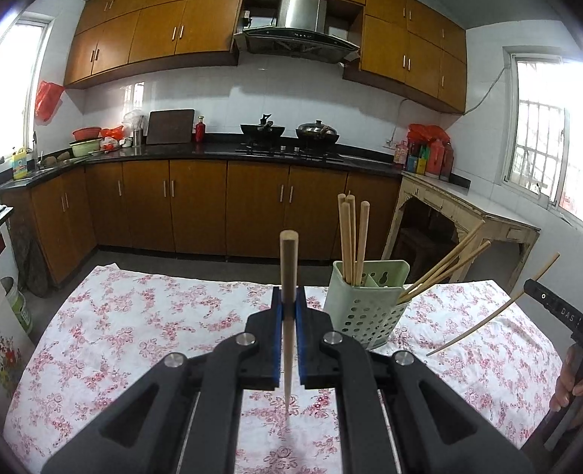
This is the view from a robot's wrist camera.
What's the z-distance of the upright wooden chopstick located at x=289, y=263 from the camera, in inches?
~3.8 inches.

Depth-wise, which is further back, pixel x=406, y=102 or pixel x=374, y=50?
Pixel x=406, y=102.

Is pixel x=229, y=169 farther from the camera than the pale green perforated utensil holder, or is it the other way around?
Pixel x=229, y=169.

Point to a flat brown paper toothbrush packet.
No flat brown paper toothbrush packet visible.

